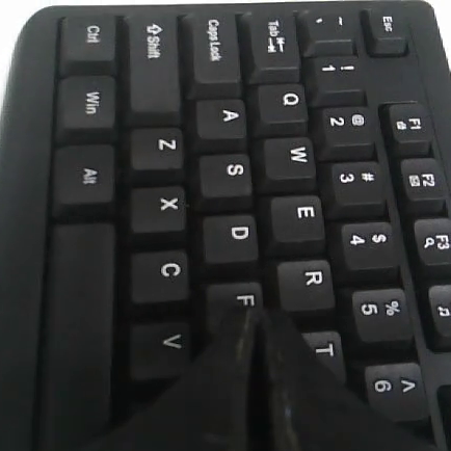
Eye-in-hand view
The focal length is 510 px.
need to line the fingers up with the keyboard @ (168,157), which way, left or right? That's left.
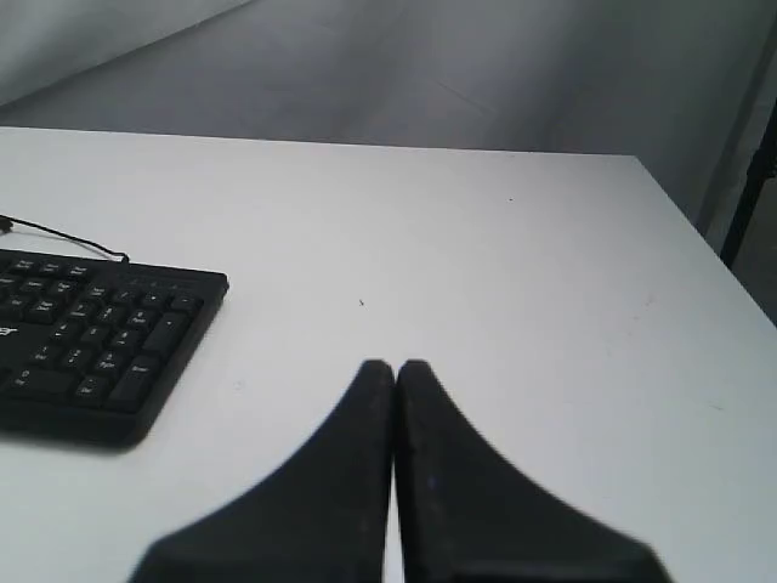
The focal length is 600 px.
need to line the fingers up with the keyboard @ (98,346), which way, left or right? That's left.
